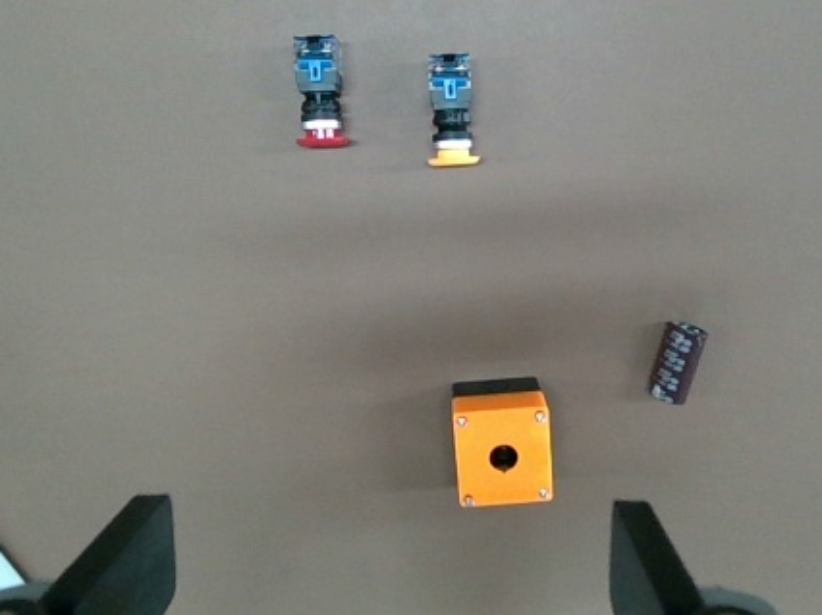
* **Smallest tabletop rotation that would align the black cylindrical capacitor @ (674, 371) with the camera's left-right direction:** 76°
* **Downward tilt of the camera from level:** 73°
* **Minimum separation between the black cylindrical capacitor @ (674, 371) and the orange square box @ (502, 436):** 91 millimetres
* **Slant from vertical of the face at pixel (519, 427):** 87°
